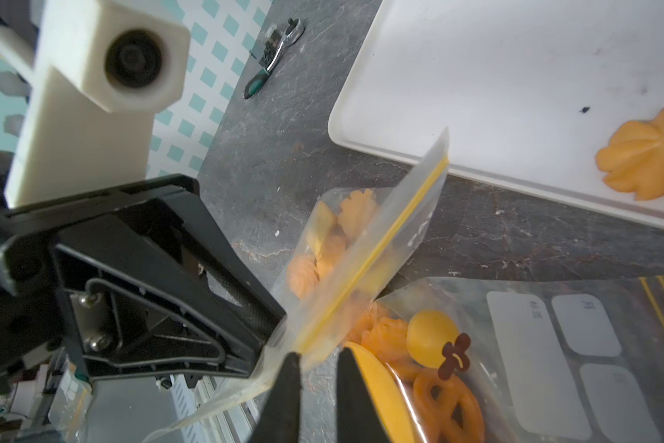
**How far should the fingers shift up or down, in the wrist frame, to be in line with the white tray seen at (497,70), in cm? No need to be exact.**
Up 10 centimeters.

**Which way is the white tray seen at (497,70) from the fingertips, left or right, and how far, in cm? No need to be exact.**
Right 14 centimeters.

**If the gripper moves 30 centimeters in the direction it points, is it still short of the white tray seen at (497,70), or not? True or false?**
False.

